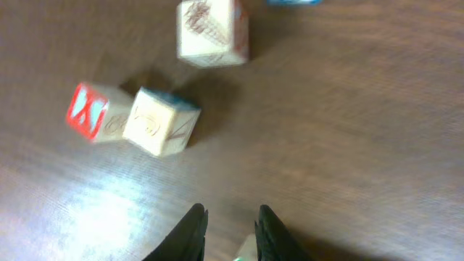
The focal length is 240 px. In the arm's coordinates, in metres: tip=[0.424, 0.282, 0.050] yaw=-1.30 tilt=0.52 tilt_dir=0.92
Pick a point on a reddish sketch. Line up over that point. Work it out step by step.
Reddish sketch: at (214, 30)
Going straight down, the gripper lands at: (259, 184)
Error right in the picture ~ -0.017 m
Error up in the picture ~ 0.086 m
Picture right, in the arm's axes = (cos(yaw), sin(yaw)) = (cos(-1.30), sin(-1.30)) = (0.267, -0.964)
Picture up, in the arm's axes = (-sin(yaw), cos(yaw)) = (0.964, 0.267)
Move = error right * picture right + error up * picture up = -0.017 * (0.267, -0.964) + 0.086 * (0.964, 0.267) = (0.078, 0.039) m
Goal = tip + move = (0.424, 0.282) + (0.078, 0.039) = (0.502, 0.321) m
Distance to move = sqrt(0.078**2 + 0.039**2) = 0.087 m
Lined up before moving (within 0.02 m)? 0.087 >= 0.02, so no
